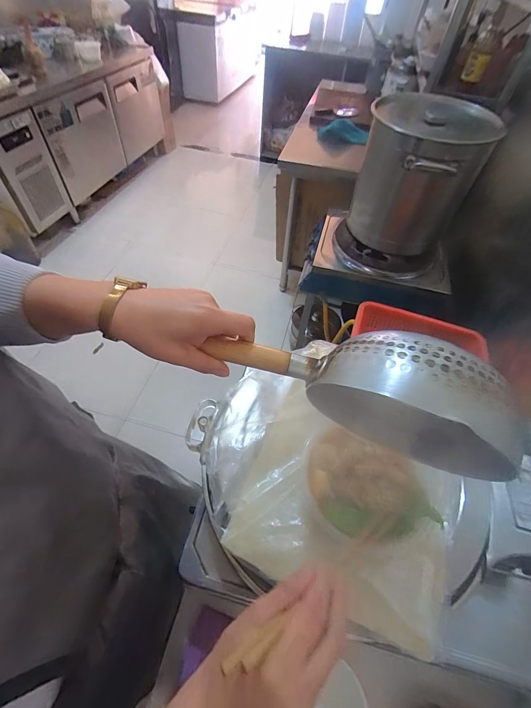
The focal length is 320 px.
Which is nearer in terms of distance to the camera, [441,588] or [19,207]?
[441,588]

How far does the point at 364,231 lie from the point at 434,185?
0.229 m

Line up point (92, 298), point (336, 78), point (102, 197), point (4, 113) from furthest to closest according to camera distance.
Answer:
1. point (102, 197)
2. point (336, 78)
3. point (4, 113)
4. point (92, 298)

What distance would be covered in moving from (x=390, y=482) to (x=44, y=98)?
236.0cm

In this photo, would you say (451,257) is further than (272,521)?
Yes

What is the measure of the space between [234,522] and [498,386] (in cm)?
34.4

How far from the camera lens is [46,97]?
5.512 ft

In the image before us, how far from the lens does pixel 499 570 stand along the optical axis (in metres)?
0.501

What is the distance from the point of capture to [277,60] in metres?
2.151

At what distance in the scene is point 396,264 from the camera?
105.3cm

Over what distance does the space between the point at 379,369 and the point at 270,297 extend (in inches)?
75.03

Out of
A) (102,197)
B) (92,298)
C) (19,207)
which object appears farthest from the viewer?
(102,197)

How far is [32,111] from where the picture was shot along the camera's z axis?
5.195 ft

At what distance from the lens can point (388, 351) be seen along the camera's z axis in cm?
24.4

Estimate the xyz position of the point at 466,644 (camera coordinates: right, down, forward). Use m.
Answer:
(0.287, 0.415, 0.450)

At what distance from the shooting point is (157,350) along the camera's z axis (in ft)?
0.883

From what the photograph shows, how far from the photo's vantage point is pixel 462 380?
0.721 ft

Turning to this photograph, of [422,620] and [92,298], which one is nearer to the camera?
[92,298]

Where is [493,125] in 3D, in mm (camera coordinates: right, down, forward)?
(619, -620, 856)

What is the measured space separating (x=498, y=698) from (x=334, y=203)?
4.958 feet

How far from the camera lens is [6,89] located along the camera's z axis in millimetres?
1437

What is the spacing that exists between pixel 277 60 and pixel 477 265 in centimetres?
218.2

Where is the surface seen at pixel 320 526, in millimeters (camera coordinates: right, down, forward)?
(70, 219, 400)
